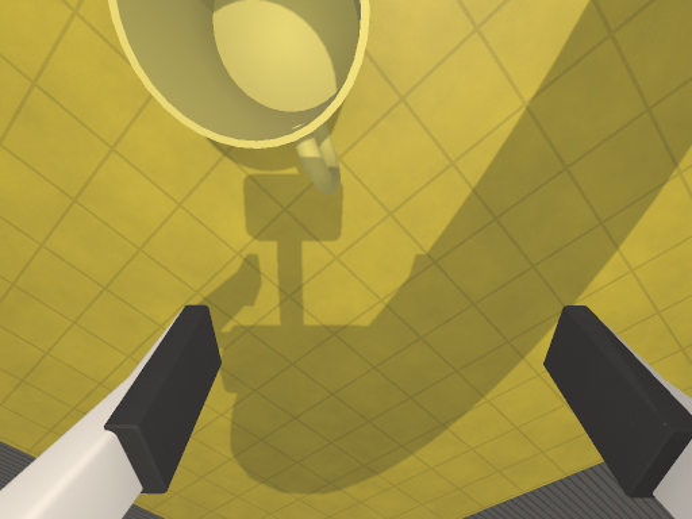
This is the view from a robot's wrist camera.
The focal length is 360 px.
[request] Estimate how far from the lens the spot at (631, 172) is.
[1] 14.4 in
[2] 9.7 in
[reply] 2
[request] What's the camera depth reading for the spot at (256, 0)?
[1] 7.9 in
[2] 1.4 in
[3] 4.5 in
[4] 2.5 in
[reply] 1
[request] For this image, is the camera closer to the spot at (272, 11) or not, when compared with the spot at (523, 342)?
[1] Yes
[2] No
[reply] 1
[request] What's the distance from my viewpoint to the mug at (250, 68)?
[1] 19.8 in
[2] 30.1 in
[3] 13.0 in
[4] 8.6 in
[reply] 4
[request] Report the point-to-point distance between the mug at (250, 68) and the spot at (426, 437).
[1] 15.1 in
[2] 27.5 in
[reply] 1
